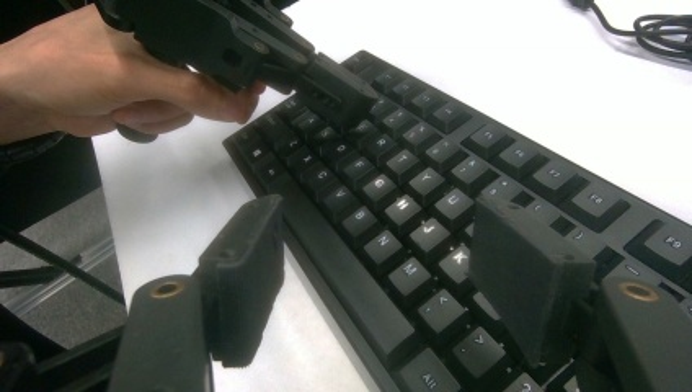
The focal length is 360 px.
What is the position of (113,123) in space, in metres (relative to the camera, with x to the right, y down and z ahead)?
(-0.140, -0.044, 0.213)

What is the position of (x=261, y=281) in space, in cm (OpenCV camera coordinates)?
(-1.9, 1.9, 8.0)

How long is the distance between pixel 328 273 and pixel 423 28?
0.790 ft

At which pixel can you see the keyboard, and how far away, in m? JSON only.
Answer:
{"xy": [425, 164], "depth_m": 0.187}

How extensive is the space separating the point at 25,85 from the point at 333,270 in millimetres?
187

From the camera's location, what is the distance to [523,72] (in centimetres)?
23.7

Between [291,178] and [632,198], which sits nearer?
[632,198]

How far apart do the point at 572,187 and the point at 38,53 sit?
0.866ft

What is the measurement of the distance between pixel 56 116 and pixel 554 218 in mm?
258

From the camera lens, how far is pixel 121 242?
0.235 m

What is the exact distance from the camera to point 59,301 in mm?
1080

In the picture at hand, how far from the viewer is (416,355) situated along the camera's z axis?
13.0cm

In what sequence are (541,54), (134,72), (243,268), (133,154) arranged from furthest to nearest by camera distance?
(133,154)
(541,54)
(134,72)
(243,268)

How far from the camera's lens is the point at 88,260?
1141mm

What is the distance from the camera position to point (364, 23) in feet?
1.107

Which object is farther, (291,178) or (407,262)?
(291,178)

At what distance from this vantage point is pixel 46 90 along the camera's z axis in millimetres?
184

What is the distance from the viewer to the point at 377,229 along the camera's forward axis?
0.169 meters
